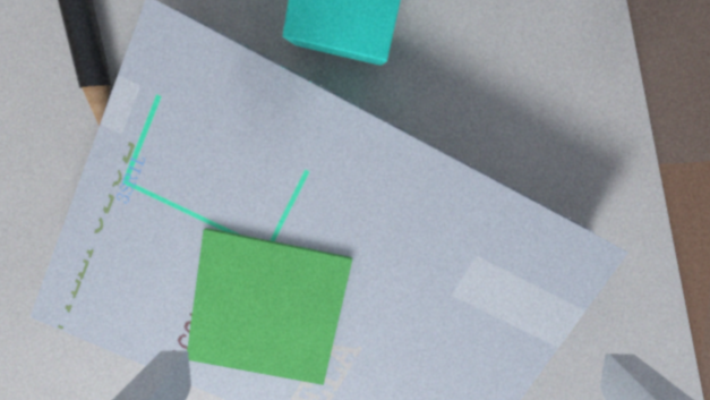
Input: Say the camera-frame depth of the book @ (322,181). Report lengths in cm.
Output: 14.9
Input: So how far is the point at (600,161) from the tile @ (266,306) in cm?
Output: 14.1
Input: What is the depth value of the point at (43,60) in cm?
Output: 16.2
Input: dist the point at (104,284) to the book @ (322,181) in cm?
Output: 8.9
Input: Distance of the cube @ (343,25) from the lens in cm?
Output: 12.8
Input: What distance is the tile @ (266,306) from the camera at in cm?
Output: 15.9
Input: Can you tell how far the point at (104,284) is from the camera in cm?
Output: 15.9
